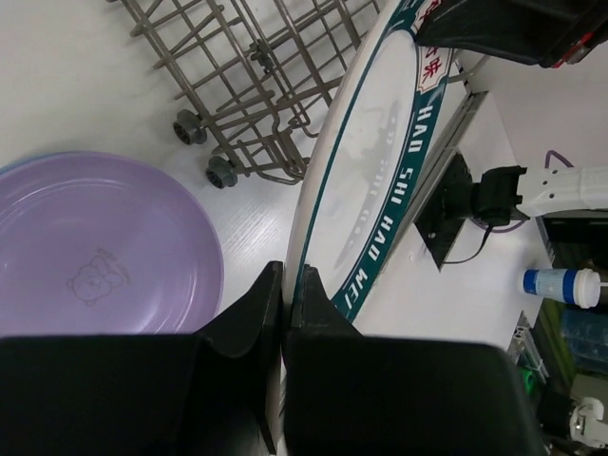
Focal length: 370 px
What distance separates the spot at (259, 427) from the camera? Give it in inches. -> 2.9
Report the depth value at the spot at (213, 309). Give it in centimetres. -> 34.7
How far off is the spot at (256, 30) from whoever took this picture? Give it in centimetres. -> 41.4
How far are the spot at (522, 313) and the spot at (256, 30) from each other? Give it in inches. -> 36.4
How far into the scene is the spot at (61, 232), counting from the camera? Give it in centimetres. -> 28.2
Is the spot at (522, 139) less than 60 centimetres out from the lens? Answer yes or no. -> no
